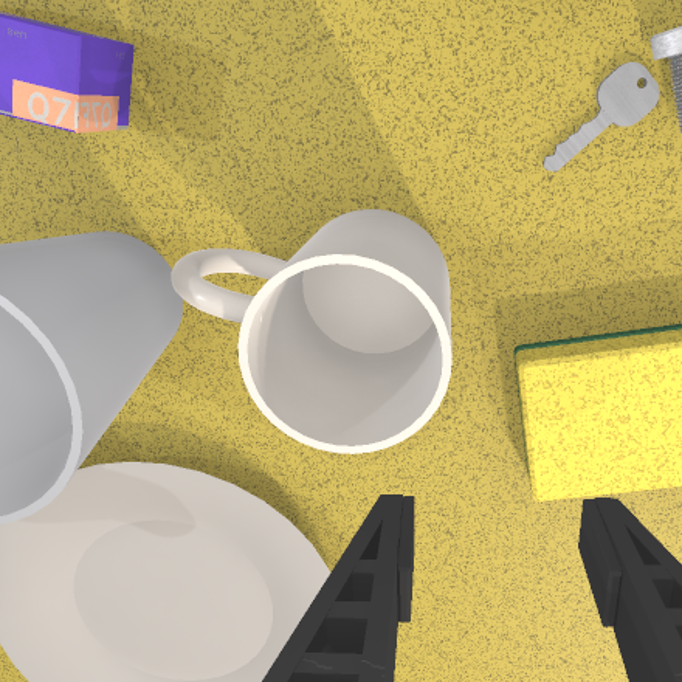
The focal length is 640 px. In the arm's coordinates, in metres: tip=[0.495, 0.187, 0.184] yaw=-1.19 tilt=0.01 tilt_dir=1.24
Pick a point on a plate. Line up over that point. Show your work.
Plate: pixel (149, 589)
Where the gripper would land: (463, 255)
Gap right in the picture: about -0.170 m
Gap up in the picture: about -0.190 m
Picture right, in the arm's axes = (cos(yaw), sin(yaw)) = (cos(-1.19), sin(-1.19)) = (0.372, -0.928)
Picture up, in the arm's axes = (-sin(yaw), cos(yaw)) = (0.928, 0.372)
Move = gap right * picture right + gap up * picture up = -0.170 * (0.372, -0.928) + (-0.190) * (0.928, 0.372) = (-0.240, 0.087) m
New position = tip + move = (0.495, 0.187) + (-0.240, 0.087) = (0.255, 0.274) m
Length of the move = sqrt((-0.240)^2 + 0.087^2) = 0.255 m
Lined up before moving (within 0.02 m)? 0.255 >= 0.02, so no
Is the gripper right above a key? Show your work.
Key: pixel (614, 109)
Where the gripper would land: (463, 255)
Gap right in the picture: about 0.060 m
Gap up in the picture: about 0.061 m
Picture right, in the arm's axes = (cos(yaw), sin(yaw)) = (cos(-1.19), sin(-1.19)) = (0.372, -0.928)
Picture up, in the arm's axes = (-sin(yaw), cos(yaw)) = (0.928, 0.372)
Move = gap right * picture right + gap up * picture up = 0.060 * (0.372, -0.928) + 0.061 * (0.928, 0.372) = (0.079, -0.033) m
New position = tip + move = (0.495, 0.187) + (0.079, -0.033) = (0.574, 0.154) m
Length of the move = sqrt(0.079^2 + (-0.033)^2) = 0.086 m
Lined up (within 0.02 m)? 0.086 >= 0.02, so no
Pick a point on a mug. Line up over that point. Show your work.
Mug: pixel (338, 329)
Where the gripper would land: (463, 255)
Gap right in the picture: about -0.057 m
Gap up in the picture: about -0.035 m
Picture right, in the arm's axes = (cos(yaw), sin(yaw)) = (cos(-1.19), sin(-1.19)) = (0.372, -0.928)
Picture up, in the arm's axes = (-sin(yaw), cos(yaw)) = (0.928, 0.372)
Move = gap right * picture right + gap up * picture up = -0.057 * (0.372, -0.928) + (-0.035) * (0.928, 0.372) = (-0.054, 0.040) m
New position = tip + move = (0.495, 0.187) + (-0.054, 0.040) = (0.441, 0.227) m
Length of the move = sqrt((-0.054)^2 + 0.040^2) = 0.067 m
Lined up before moving (within 0.02 m)? 0.067 >= 0.02, so no
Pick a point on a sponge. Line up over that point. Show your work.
Sponge: pixel (650, 408)
Where the gripper would land: (463, 255)
Gap right in the picture: about 0.084 m
Gap up in the picture: about -0.063 m
Picture right, in the arm's axes = (cos(yaw), sin(yaw)) = (cos(-1.19), sin(-1.19)) = (0.372, -0.928)
Picture up, in the arm's axes = (-sin(yaw), cos(yaw)) = (0.928, 0.372)
Move = gap right * picture right + gap up * picture up = 0.084 * (0.372, -0.928) + (-0.063) * (0.928, 0.372) = (-0.027, -0.101) m
New position = tip + move = (0.495, 0.187) + (-0.027, -0.101) = (0.468, 0.086) m
Length of the move = sqrt((-0.027)^2 + (-0.101)^2) = 0.105 m
Lined up before moving (within 0.02 m)? 0.105 >= 0.02, so no
